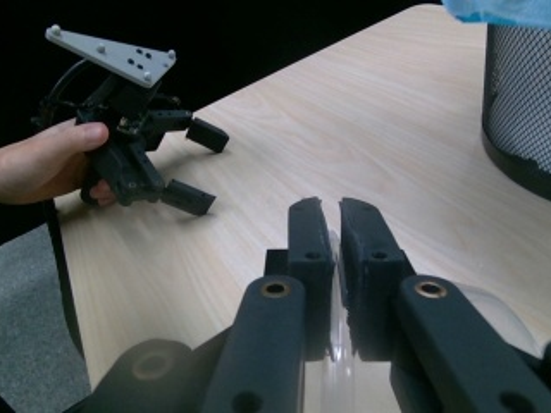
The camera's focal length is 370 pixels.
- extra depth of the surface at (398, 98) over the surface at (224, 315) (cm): 14
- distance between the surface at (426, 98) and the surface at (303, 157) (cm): 14
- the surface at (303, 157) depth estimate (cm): 36
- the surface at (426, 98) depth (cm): 38
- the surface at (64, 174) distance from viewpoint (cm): 36
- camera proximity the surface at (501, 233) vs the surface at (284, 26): surface at (501, 233)
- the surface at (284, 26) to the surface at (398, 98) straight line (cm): 103
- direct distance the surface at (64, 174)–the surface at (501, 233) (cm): 37
